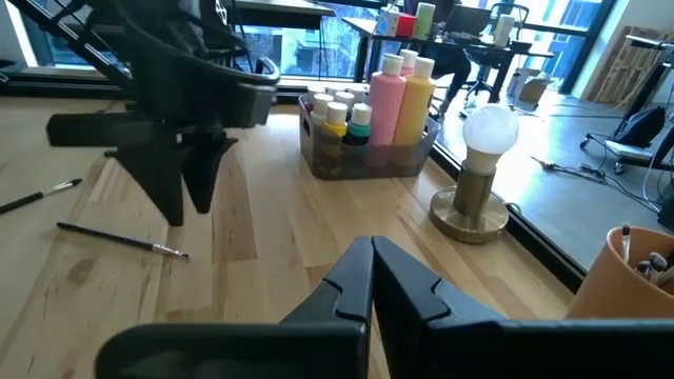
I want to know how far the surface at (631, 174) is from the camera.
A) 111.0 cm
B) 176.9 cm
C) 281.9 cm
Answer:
C
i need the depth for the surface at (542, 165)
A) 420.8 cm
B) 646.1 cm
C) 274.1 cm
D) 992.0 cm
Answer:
C
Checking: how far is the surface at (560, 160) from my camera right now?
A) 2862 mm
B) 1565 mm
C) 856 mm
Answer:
A
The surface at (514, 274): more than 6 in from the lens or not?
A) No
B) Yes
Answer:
B
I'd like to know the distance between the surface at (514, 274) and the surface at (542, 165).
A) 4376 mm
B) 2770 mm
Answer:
B
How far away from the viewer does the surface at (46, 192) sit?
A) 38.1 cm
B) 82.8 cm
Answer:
A
